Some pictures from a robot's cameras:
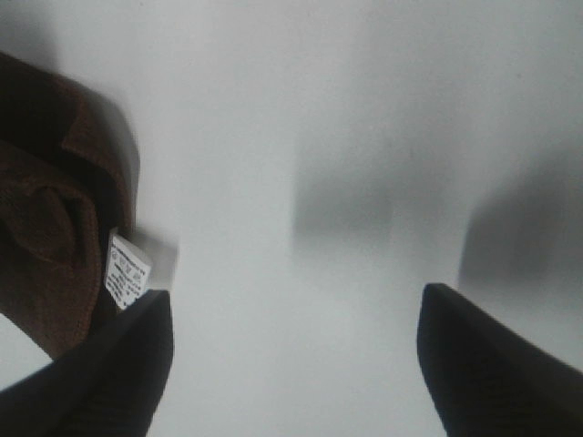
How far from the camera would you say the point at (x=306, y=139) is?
0.155 metres
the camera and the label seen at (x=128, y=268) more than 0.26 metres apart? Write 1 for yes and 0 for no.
0
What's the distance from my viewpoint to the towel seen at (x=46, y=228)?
0.221 metres
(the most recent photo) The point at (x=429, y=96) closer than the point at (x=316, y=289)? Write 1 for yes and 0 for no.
1
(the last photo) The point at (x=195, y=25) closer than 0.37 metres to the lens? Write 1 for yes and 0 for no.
1
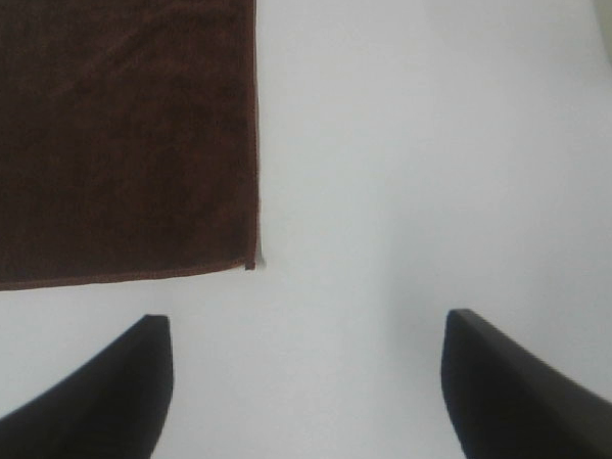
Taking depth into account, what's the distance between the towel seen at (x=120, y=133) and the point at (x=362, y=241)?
0.172 metres
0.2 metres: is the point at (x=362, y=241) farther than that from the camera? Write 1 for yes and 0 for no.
1
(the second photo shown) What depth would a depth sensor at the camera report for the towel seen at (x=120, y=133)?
0.327 metres
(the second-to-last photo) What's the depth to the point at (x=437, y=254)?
0.144 metres
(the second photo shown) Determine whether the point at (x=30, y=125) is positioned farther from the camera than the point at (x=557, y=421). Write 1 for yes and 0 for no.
1
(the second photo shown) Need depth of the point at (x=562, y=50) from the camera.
0.275 metres
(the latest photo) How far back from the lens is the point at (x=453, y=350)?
0.114 metres
